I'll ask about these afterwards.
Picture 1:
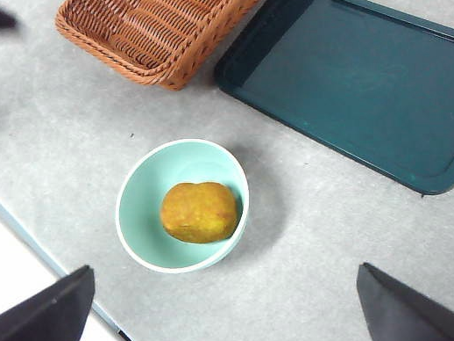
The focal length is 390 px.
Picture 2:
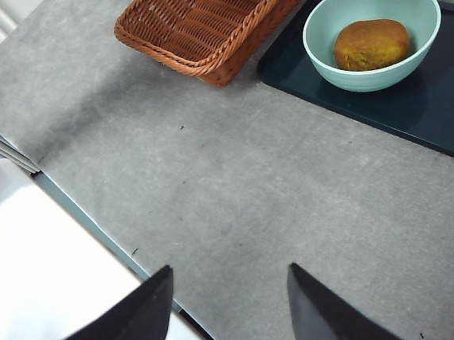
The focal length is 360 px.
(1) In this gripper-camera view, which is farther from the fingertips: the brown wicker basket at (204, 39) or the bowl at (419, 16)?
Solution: the brown wicker basket
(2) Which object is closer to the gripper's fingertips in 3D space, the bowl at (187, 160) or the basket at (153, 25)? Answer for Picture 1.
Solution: the bowl
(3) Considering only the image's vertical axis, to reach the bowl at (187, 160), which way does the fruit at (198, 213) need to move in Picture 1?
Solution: up
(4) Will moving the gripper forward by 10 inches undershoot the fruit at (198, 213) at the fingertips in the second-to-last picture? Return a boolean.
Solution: false
